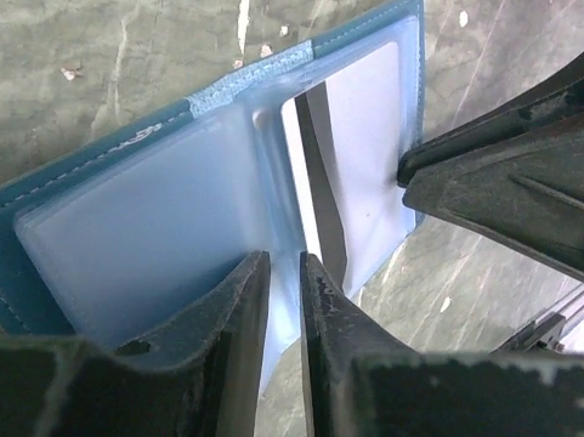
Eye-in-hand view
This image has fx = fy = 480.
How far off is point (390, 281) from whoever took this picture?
Its depth is about 0.225m.
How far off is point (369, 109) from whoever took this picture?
Its depth is about 0.158m.
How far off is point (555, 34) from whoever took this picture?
Its depth is about 0.276m.
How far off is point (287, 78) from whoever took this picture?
Its depth is about 0.135m.
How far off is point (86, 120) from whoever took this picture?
Its depth is about 0.105m.
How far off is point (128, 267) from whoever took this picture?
Its depth is about 0.105m.
